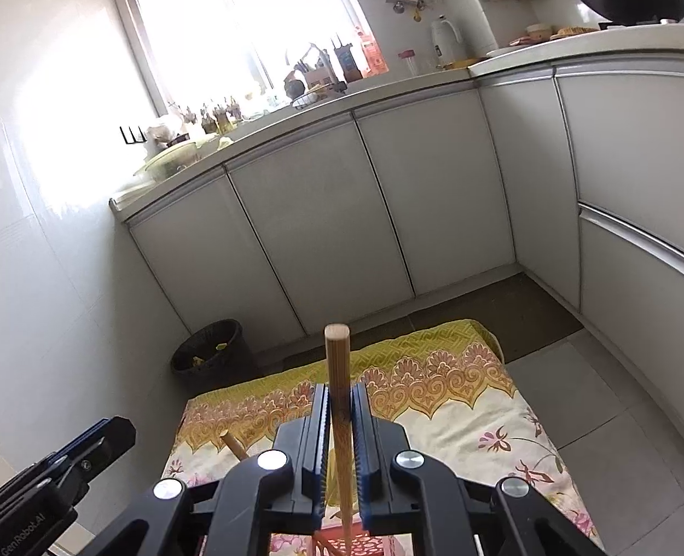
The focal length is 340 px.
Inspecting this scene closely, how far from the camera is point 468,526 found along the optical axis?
0.05 m

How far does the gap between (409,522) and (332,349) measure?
0.187 feet

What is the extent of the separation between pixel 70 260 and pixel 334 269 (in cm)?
79.6

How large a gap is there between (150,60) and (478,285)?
189.2 centimetres

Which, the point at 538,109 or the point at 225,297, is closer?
the point at 538,109

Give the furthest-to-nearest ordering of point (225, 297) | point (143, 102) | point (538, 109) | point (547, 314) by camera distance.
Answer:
point (143, 102) > point (225, 297) > point (547, 314) > point (538, 109)

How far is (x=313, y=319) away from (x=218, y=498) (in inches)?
43.32

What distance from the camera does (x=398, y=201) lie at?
1.01 m

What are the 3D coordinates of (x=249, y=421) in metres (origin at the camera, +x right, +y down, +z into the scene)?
(-0.164, 0.250, 0.543)

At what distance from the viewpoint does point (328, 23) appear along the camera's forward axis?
1.27 meters

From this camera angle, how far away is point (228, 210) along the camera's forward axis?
3.205 feet

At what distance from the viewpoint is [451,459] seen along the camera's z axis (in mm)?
362

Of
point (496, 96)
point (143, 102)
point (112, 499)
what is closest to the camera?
point (112, 499)

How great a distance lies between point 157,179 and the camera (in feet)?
3.62

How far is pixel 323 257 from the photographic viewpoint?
1.06 meters

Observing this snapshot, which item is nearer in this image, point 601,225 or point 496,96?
point 601,225

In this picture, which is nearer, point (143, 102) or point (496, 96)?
point (496, 96)

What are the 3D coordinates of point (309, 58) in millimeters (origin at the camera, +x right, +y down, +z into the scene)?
(-144, -999, 1292)

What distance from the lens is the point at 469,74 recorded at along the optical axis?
834 millimetres

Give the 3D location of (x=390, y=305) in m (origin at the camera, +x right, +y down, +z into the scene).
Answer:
(0.167, 0.093, 1.158)

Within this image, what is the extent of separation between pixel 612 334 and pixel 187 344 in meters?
1.25

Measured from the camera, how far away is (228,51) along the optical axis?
4.312ft

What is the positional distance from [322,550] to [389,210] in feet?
3.02
